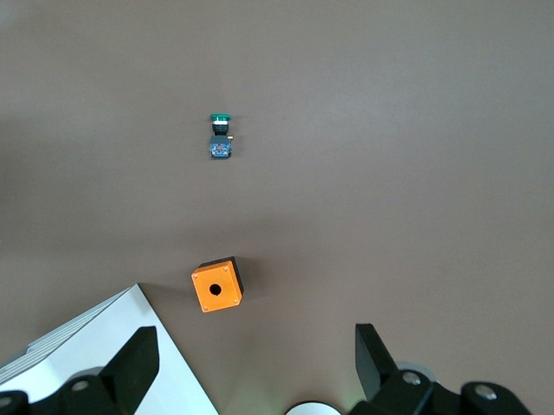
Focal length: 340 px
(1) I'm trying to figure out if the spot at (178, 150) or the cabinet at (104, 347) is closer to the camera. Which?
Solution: the cabinet at (104, 347)
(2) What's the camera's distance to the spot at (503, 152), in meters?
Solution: 0.611 m
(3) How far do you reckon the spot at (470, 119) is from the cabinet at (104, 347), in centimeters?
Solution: 73.3 cm
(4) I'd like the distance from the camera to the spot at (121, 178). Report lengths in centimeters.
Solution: 66.2 cm
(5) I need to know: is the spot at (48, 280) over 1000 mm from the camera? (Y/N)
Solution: N
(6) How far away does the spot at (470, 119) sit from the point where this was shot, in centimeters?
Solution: 60.5 cm
